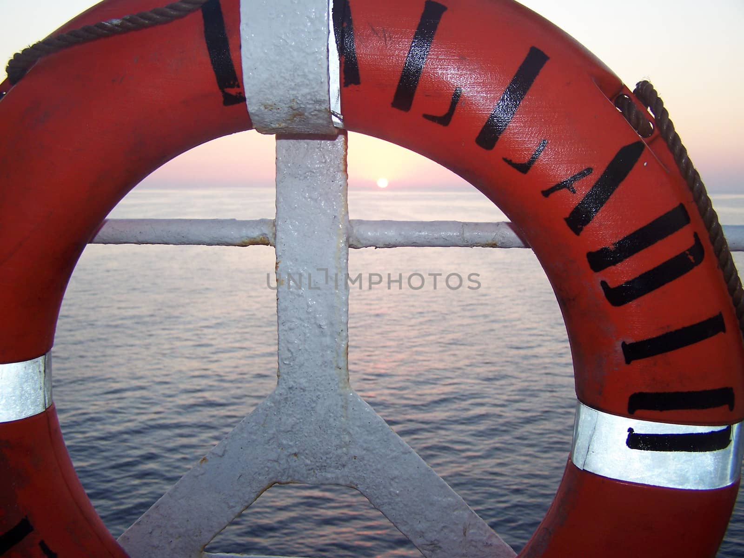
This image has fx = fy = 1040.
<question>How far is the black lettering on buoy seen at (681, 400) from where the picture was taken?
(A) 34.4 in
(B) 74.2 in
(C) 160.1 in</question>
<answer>A</answer>
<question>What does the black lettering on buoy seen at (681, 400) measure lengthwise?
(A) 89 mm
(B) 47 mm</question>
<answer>A</answer>
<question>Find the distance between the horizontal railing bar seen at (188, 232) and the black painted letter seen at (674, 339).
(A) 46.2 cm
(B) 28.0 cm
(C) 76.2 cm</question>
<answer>A</answer>
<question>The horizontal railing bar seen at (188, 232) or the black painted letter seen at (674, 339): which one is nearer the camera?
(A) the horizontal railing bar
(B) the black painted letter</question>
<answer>B</answer>
